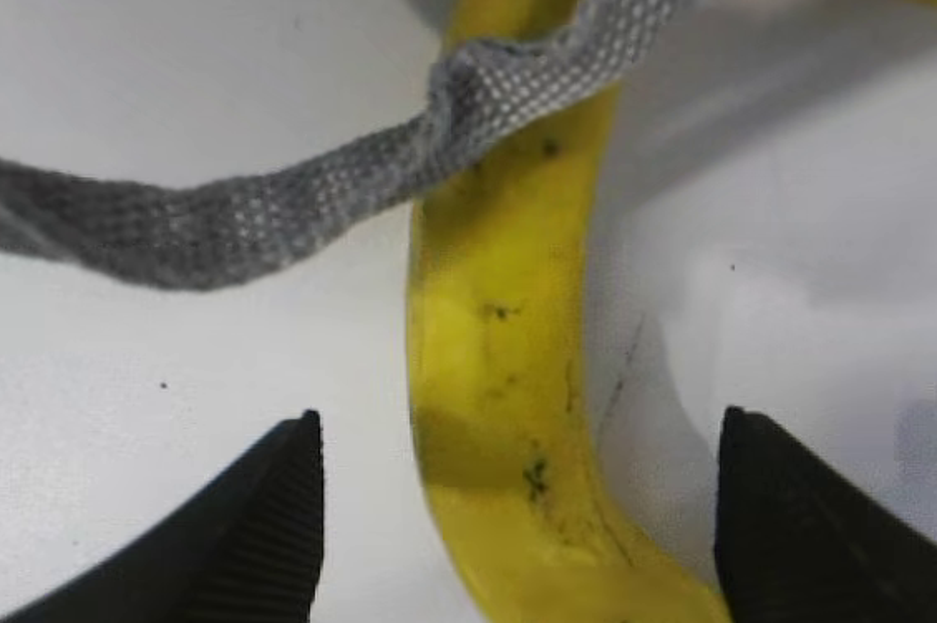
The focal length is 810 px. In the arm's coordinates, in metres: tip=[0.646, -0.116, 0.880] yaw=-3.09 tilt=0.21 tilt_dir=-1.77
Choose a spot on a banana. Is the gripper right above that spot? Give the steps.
Banana: at (558, 567)
Where the gripper would land: (509, 415)
Offset right in the picture ≈ 0.008 m
Offset up in the picture ≈ -0.029 m
Picture right, in the arm's axes = (cos(yaw), sin(yaw)) = (cos(-3.09), sin(-3.09)) = (-0.999, -0.052)
Picture up, in the arm's axes = (-sin(yaw), cos(yaw)) = (0.052, -0.999)
Move = offset right * picture right + offset up * picture up = 0.008 * (-0.999, -0.052) + (-0.029) * (0.052, -0.999) = (-0.010, 0.029) m
New position = tip + move = (0.646, -0.116) + (-0.010, 0.029) = (0.636, -0.087) m
Length of the move = sqrt((-0.010)^2 + 0.029^2) = 0.031 m
Lined up (within 0.02 m)? 0.031 >= 0.02, so no
